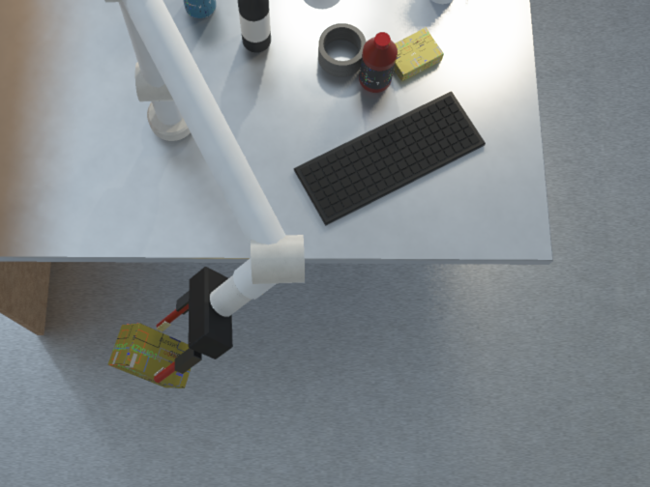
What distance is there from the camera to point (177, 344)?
4.380 feet

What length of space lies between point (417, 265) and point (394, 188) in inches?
30.40

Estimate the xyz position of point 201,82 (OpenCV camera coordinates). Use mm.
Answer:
(-179, -234, 1178)

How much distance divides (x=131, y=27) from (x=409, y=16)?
655 millimetres

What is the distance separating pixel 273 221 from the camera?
117.3cm

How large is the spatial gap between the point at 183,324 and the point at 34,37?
0.896 m

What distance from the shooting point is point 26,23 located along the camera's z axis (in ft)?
5.454

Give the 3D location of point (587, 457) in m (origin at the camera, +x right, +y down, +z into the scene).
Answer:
(0.695, 0.567, 2.171)

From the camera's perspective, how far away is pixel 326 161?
5.169 feet

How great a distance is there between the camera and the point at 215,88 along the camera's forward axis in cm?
163.3

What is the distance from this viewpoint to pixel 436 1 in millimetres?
1702

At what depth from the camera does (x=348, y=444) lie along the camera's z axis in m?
2.158

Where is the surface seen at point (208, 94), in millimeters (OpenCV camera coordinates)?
(-170, -218, 1179)

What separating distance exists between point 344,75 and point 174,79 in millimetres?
551

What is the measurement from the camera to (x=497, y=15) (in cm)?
170.3

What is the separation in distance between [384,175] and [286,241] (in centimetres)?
45.5

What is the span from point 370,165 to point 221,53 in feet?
1.283

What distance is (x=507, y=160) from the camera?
1.607 meters
